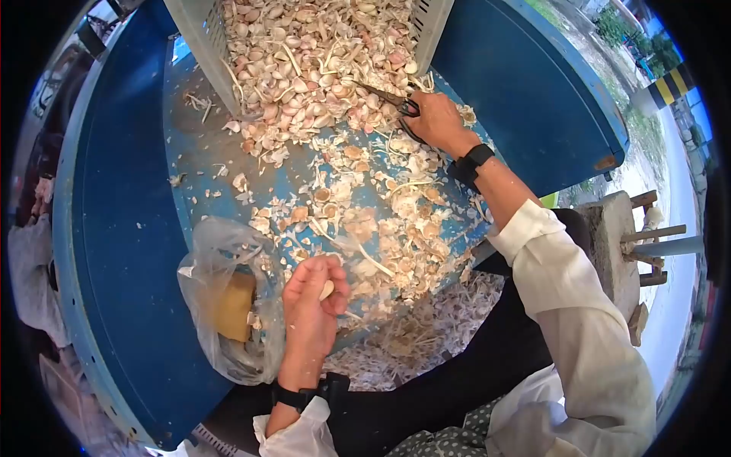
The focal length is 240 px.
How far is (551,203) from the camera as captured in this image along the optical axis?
0.606m

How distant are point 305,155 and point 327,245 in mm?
153

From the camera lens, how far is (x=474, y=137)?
286mm

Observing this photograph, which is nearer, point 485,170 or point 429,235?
point 485,170

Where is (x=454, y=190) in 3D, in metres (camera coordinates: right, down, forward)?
(0.150, -0.064, 0.372)

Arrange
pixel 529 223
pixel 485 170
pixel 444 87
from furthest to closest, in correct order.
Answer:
pixel 444 87, pixel 485 170, pixel 529 223

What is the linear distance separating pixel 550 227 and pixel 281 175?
391 millimetres

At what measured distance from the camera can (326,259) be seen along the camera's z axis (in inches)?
10.48

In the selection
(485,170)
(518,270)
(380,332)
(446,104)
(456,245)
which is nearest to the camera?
(518,270)

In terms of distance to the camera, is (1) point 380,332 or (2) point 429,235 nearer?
(2) point 429,235

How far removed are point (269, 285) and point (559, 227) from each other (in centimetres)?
40.0

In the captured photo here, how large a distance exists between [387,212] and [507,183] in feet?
0.598

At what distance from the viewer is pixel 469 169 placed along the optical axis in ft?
0.933

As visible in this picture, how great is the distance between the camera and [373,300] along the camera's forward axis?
13.01 inches

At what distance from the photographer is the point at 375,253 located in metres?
0.346

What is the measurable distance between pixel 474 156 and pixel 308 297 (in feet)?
0.852

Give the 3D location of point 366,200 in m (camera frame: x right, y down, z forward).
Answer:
(0.001, -0.043, 0.359)

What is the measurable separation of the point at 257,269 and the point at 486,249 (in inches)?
14.41

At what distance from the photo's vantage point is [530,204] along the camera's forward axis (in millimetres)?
208

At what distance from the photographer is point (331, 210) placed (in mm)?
348

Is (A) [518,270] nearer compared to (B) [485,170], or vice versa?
(A) [518,270]

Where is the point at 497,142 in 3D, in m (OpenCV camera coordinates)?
(0.261, -0.169, 0.388)

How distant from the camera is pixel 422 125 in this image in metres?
0.321
